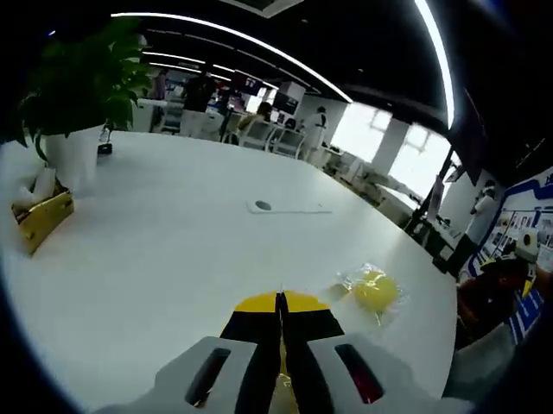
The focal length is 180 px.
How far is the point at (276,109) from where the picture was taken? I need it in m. About 3.402 meters.
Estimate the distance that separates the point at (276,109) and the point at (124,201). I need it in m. About 3.738 meters.
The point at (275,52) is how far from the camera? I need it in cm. About 305.8 centimeters.
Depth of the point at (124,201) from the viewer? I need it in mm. About 251 millimeters.
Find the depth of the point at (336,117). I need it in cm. About 537.8 centimeters.
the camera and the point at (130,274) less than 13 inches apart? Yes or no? Yes.
